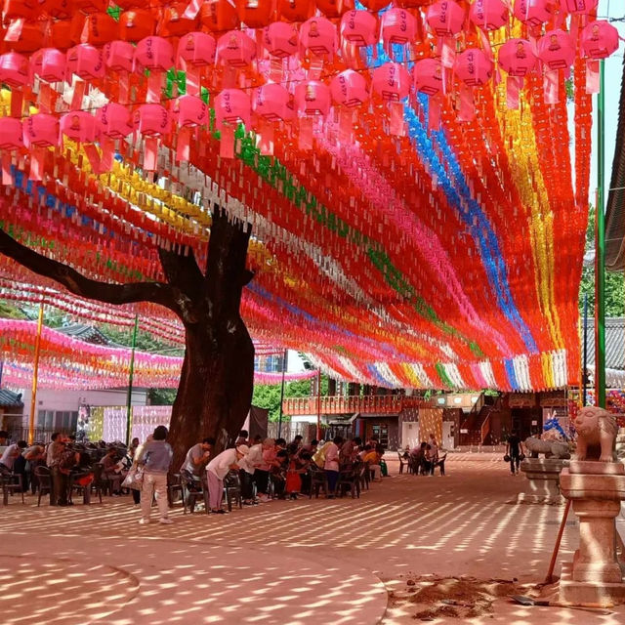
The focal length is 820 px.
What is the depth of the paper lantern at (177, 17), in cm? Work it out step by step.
Opposite edges: (157, 25), (197, 25)
Physical size ≈ 24.1 cm
Apparent size = 197 − 157 = 40 px
Depth = focal length × physical size / apparent size = 820 × 24.1 / 40 = 494.1 cm
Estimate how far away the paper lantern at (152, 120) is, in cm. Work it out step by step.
Opposite edges: (154, 103), (154, 136)
Physical size ≈ 22.8 cm
Apparent size = 136 − 103 = 33 px
Depth = focal length × physical size / apparent size = 820 × 22.8 / 33 = 566.5 cm
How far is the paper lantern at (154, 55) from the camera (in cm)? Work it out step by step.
Opposite edges: (135, 53), (173, 53)
Physical size ≈ 23.7 cm
Apparent size = 173 − 135 = 38 px
Depth = focal length × physical size / apparent size = 820 × 23.7 / 38 = 511.4 cm
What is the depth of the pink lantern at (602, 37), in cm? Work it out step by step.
Opposite edges: (600, 19), (600, 59)
Physical size ≈ 23.0 cm
Apparent size = 59 − 19 = 40 px
Depth = focal length × physical size / apparent size = 820 × 23.0 / 40 = 471.5 cm
